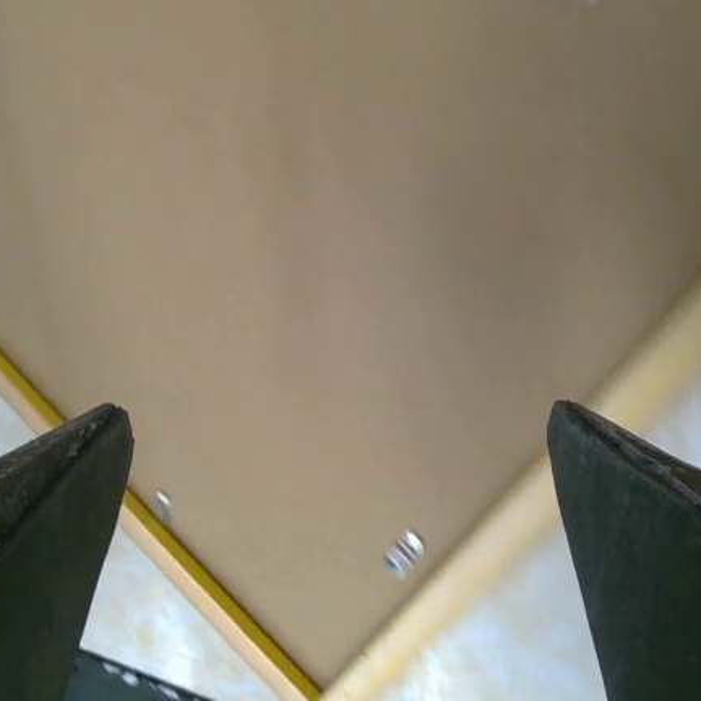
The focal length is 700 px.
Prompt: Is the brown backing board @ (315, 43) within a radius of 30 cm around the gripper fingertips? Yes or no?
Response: yes

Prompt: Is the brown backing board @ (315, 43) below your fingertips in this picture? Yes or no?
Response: no

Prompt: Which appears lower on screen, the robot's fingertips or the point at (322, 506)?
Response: the point at (322, 506)

